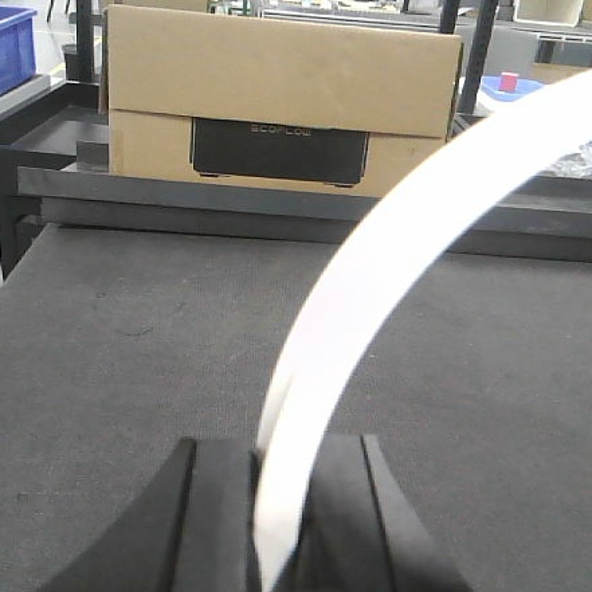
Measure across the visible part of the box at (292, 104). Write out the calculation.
Physical size: about 44.6 cm
Edge pixels: (110, 89), (451, 118)
Size in pixels = sqrt((451 - 110)^2 + (118 - 89)^2) = 342 px
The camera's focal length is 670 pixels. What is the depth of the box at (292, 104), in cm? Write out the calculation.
Distance = focal length * physical size / size in pixels = 670 * 44.6 / 342 = 87.4 cm
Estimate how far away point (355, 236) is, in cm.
9.6
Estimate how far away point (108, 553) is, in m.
0.079
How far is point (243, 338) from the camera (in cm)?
71.7
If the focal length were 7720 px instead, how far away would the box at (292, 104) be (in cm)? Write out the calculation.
Distance = focal length * physical size / size in pixels = 7720 * 44.6 / 342 = 1006.8 cm
